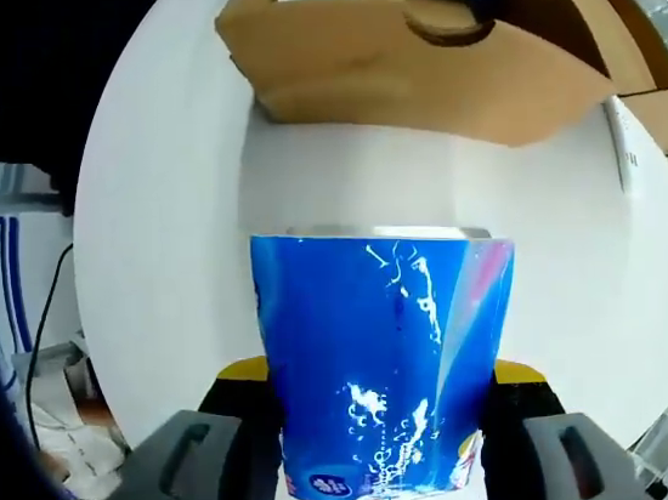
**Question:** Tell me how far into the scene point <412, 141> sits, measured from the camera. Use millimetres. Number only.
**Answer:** 138

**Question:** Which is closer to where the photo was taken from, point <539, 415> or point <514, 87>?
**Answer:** point <539, 415>

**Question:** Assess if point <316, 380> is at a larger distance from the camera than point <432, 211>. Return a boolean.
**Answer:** False

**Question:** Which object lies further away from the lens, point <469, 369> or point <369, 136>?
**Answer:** point <369, 136>

